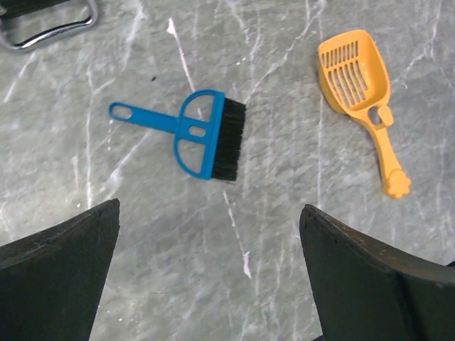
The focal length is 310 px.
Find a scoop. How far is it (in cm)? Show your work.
Pixel: (369, 106)
Edge pixels: (335, 35), (402, 196)
Size in the image = sqrt((402 - 335)^2 + (196 - 35)^2) = 174 px
Real size: about 24.0 cm
Depth = focal length * real size / size in the image = 310 * 24.0 / 174 = 42.8 cm
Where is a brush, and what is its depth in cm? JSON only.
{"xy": [205, 134], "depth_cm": 36.4}
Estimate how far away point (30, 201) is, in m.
0.303
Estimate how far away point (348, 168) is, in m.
0.425
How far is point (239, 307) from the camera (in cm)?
35.7
